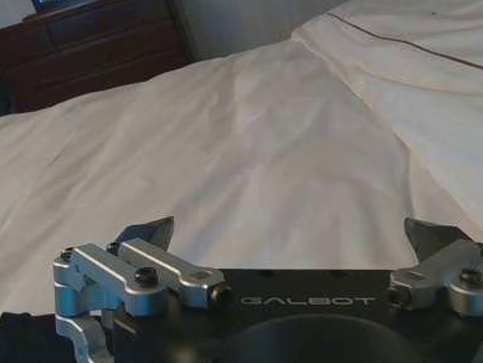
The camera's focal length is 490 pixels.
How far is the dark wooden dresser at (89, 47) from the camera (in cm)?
290.6
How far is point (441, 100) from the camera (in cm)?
57.1
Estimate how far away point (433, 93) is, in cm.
59.1
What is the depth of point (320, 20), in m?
1.38
